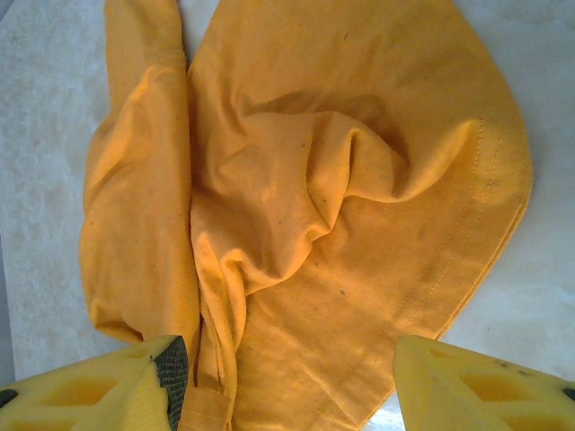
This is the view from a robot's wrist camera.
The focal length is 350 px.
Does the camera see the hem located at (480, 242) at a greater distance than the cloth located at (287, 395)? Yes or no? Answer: No
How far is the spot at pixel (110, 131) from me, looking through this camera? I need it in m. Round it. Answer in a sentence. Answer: From the viewpoint of this photo, the spot at pixel (110, 131) is 0.28m away.
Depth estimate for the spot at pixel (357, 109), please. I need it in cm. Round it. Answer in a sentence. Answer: The range from the camera to the spot at pixel (357, 109) is 18cm.
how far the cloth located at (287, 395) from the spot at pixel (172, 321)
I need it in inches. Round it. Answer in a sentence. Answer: The cloth located at (287, 395) and the spot at pixel (172, 321) are 3in apart.
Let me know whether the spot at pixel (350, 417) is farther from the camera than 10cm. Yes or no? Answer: Yes
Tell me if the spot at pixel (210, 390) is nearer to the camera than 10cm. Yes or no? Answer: No
